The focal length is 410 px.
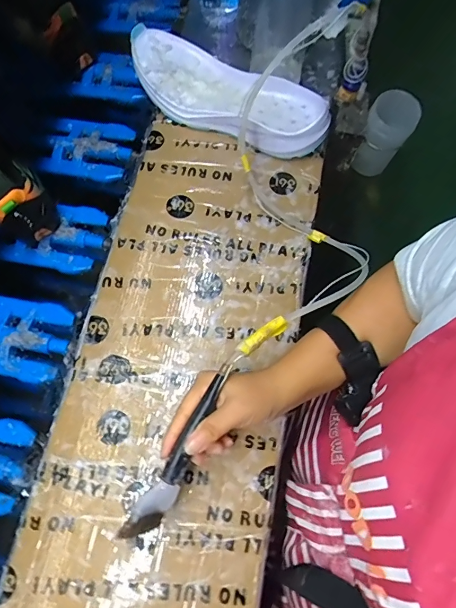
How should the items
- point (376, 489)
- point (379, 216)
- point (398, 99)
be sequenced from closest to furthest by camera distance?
point (376, 489) → point (398, 99) → point (379, 216)

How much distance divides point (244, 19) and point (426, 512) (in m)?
0.632

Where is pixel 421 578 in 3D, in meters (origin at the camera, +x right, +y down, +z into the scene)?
(0.109, 0.154, 0.229)

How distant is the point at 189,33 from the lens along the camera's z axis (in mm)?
674

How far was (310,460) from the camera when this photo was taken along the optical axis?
18.28 inches

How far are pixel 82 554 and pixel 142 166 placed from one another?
439mm

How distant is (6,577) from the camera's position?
37.6 cm

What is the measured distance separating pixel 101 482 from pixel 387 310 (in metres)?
0.331

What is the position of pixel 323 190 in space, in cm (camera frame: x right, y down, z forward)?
(26.5, -31.5, 113.5)

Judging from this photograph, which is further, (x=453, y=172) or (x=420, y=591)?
(x=453, y=172)

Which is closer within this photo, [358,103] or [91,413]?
[91,413]

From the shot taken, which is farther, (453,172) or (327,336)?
(453,172)

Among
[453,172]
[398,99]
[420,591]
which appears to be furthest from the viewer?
[453,172]

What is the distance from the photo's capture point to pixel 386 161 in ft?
2.334

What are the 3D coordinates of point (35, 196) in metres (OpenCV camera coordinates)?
(-0.224, -0.125, 0.476)

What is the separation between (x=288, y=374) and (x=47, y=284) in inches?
20.27

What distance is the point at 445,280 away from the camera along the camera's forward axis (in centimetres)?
27.9

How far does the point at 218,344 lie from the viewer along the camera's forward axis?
45.0 cm

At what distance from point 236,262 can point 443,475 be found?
12.42 inches

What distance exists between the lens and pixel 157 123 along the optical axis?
1.825 feet

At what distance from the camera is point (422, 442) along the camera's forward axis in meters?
0.242

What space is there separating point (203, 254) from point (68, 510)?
301 millimetres

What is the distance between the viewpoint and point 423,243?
364mm
